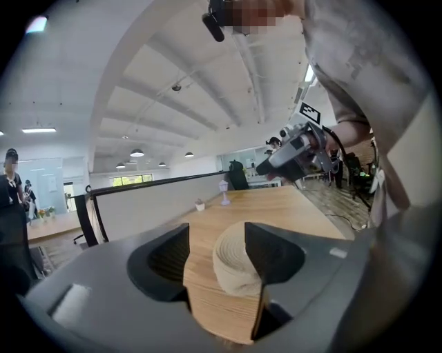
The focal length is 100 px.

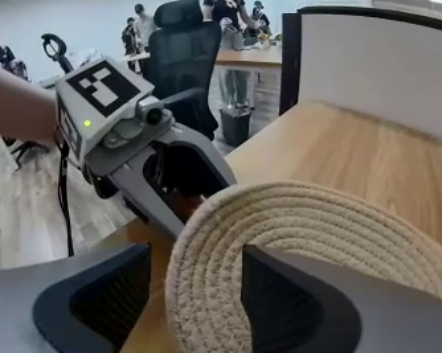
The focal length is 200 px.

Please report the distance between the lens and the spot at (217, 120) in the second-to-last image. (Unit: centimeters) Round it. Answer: 511 cm.
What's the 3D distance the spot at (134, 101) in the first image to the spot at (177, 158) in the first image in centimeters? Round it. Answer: 384 cm.
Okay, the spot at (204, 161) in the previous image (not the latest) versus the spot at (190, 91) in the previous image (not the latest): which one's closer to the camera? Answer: The spot at (190, 91) in the previous image (not the latest).
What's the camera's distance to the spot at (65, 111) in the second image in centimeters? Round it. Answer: 13 cm.
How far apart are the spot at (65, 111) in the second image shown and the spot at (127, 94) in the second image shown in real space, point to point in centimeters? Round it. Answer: 6 cm.
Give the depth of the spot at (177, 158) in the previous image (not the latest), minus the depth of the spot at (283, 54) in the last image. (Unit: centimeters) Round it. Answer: 535 cm.
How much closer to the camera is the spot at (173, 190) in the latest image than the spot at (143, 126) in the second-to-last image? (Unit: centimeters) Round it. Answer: 351 cm.
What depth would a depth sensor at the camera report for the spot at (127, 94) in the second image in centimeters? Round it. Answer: 16 cm.
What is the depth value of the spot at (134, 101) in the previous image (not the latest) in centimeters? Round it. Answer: 242 cm.
